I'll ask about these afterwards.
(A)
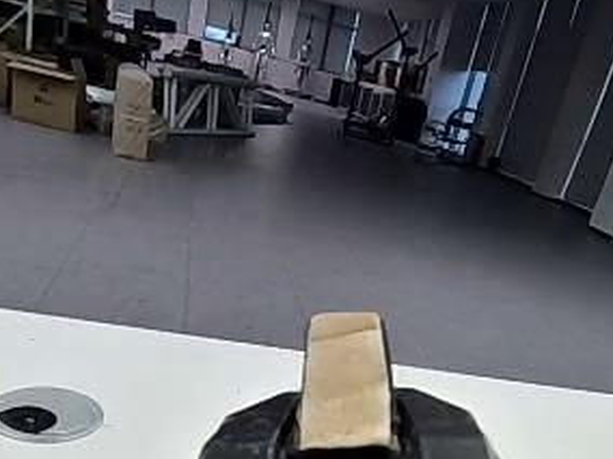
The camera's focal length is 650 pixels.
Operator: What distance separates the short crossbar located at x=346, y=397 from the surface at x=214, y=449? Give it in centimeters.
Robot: Roughly 1.8 centimetres.
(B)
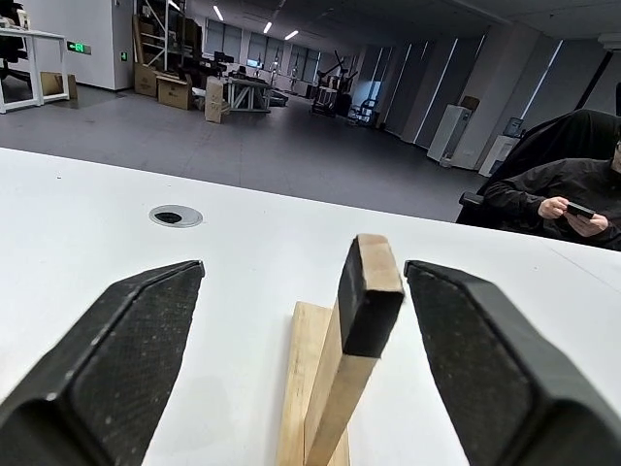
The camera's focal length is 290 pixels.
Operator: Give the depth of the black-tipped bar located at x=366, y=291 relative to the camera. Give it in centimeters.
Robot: Roughly 7.0 centimetres.
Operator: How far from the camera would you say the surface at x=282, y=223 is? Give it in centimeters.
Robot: Roughly 40.0 centimetres.
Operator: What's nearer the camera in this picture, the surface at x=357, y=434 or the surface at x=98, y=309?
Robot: The surface at x=98, y=309.
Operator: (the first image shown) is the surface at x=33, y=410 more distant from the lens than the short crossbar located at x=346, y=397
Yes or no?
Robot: Yes.
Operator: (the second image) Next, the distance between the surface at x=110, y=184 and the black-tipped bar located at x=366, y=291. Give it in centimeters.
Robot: Roughly 41.7 centimetres.
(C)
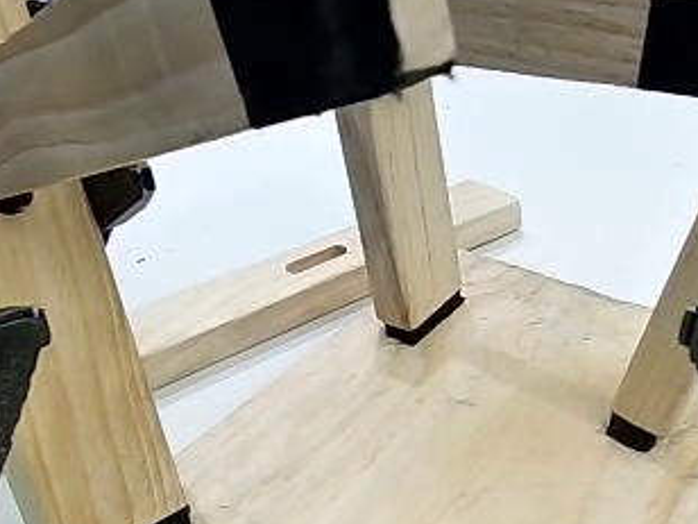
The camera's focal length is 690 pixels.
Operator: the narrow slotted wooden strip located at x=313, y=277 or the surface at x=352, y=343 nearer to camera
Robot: The surface at x=352, y=343.
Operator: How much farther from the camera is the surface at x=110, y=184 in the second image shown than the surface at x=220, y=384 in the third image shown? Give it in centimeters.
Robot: 9.0 centimetres.
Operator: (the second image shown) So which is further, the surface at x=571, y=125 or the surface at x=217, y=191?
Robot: The surface at x=571, y=125.
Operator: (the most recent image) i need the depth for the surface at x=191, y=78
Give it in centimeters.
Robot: Roughly 10.1 centimetres.
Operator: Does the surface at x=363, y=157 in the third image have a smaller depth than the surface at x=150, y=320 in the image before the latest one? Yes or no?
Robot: No.
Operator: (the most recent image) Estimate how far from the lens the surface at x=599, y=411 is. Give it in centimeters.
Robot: Roughly 21.0 centimetres.
